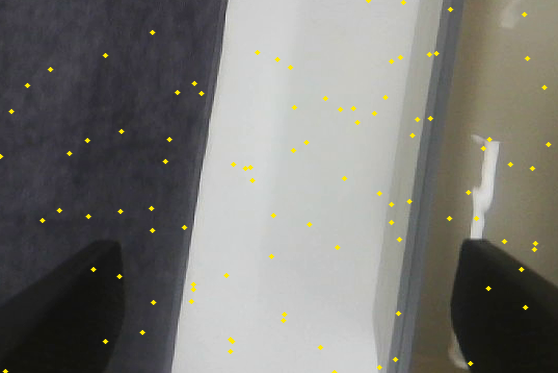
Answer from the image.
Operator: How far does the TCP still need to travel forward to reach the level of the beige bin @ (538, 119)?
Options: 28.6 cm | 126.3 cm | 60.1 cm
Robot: 28.6 cm
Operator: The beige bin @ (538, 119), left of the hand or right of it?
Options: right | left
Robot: right
